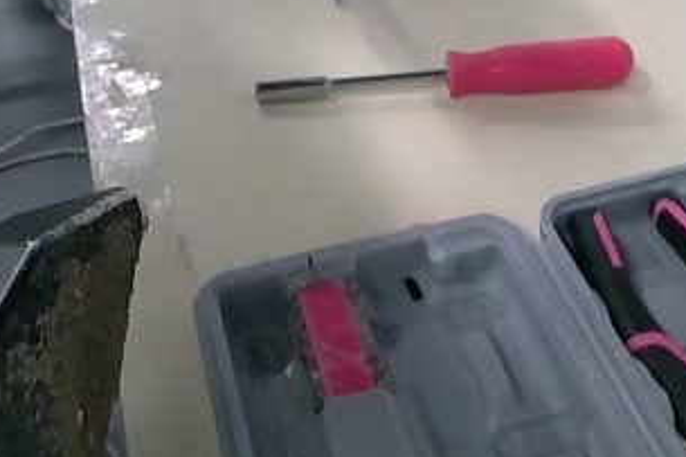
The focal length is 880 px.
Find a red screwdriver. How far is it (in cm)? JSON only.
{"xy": [576, 61], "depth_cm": 38.4}
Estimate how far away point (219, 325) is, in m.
0.294
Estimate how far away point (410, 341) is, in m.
0.296
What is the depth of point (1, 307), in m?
0.066
